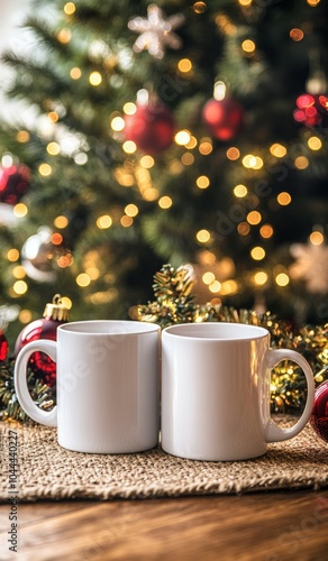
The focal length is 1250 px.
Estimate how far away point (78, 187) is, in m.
1.921
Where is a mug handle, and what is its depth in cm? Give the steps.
Location: (310, 397)
Opposite edges: (287, 439), (293, 350)
Apparent size = √((293 − 287)² + (439 − 350)²) = 89 px
Actual size ≈ 6.7 cm
Depth = focal length × actual size ÷ apparent size = 1250 × 6.7 ÷ 89 = 94.1 cm
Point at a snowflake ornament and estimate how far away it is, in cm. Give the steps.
Location: (156, 31)
Opposite edges: (131, 30), (182, 23)
Apparent size = √((182 − 131)² + (30 − 23)²) = 51 px
Actual size ≈ 7.4 cm
Depth = focal length × actual size ÷ apparent size = 1250 × 7.4 ÷ 51 = 181.4 cm
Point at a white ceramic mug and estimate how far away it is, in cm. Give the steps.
Location: (221, 391)
Opposite edges: (209, 322), (235, 459)
Apparent size = √((235 − 209)² + (459 − 322)²) = 139 px
Actual size ≈ 10.3 cm
Depth = focal length × actual size ÷ apparent size = 1250 × 10.3 ÷ 139 = 92.6 cm
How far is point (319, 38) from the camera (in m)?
1.947
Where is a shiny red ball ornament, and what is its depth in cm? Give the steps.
Location: (44, 332)
Opposite edges: (36, 377), (56, 294)
Apparent size = √((56 − 36)² + (377 − 294)²) = 85 px
Actual size ≈ 7.3 cm
Depth = focal length × actual size ÷ apparent size = 1250 × 7.3 ÷ 85 = 107.4 cm
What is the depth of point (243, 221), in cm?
199.4
